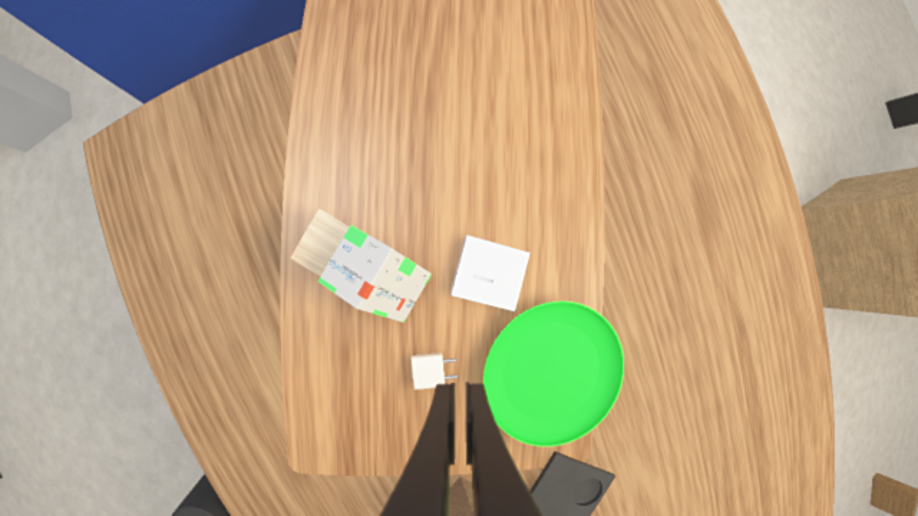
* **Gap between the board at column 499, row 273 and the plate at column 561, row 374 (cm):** 0.6cm
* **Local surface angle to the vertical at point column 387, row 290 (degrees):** 29 deg
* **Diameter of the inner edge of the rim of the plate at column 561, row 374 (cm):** 17.0cm
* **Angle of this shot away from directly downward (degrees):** 9 deg
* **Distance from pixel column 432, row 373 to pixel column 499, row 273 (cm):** 13.0cm
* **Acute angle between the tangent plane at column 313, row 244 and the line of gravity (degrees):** 90 deg
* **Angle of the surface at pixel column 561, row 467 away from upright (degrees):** 90 deg
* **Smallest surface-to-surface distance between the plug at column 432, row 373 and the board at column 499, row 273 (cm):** 6.5cm
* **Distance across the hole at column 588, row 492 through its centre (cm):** 4.3cm
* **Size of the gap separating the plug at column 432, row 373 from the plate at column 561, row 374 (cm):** 2.7cm
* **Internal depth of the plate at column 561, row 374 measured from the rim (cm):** 1.6cm
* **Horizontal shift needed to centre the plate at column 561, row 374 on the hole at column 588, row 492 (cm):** 17.7cm
